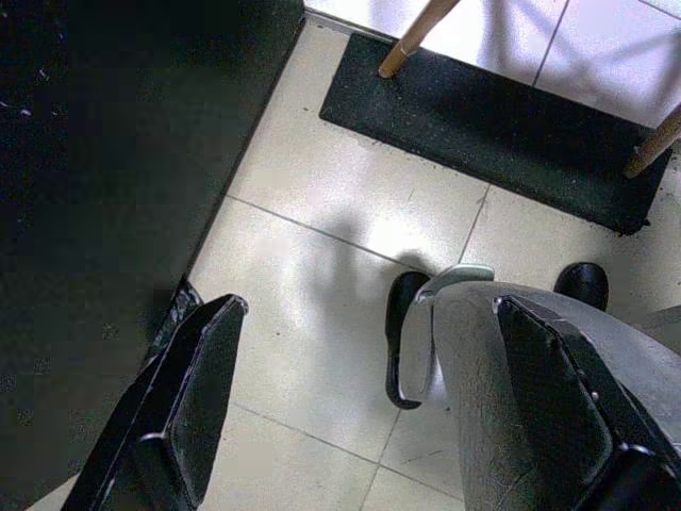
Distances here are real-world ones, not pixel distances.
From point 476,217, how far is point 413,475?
0.377m

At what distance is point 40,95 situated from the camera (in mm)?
260

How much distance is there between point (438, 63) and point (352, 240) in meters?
0.267

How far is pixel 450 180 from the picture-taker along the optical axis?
0.608 m

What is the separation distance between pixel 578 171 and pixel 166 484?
2.074ft

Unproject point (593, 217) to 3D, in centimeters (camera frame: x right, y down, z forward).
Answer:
(33.4, -4.9, 58.4)

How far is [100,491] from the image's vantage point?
60 mm

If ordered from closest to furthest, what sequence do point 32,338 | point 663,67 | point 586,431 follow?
point 586,431, point 32,338, point 663,67

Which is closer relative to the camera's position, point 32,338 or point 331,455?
point 32,338

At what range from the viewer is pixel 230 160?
0.587 m

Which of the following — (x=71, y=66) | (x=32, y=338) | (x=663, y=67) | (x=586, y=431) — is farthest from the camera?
(x=663, y=67)

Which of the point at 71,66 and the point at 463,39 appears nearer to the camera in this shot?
the point at 71,66

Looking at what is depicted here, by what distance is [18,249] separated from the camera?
292mm

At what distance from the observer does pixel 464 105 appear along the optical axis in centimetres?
58.9

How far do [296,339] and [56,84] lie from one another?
434 mm

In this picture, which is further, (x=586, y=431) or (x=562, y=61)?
(x=562, y=61)

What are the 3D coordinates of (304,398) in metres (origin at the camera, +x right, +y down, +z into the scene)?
(-0.058, 0.207, 0.622)

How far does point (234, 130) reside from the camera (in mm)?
562

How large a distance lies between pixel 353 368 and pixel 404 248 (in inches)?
7.32

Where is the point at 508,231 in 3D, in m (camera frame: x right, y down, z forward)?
(0.225, -0.031, 0.602)

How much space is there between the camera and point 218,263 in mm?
623

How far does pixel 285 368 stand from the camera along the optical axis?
2.042 ft

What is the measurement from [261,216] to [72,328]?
0.288 metres
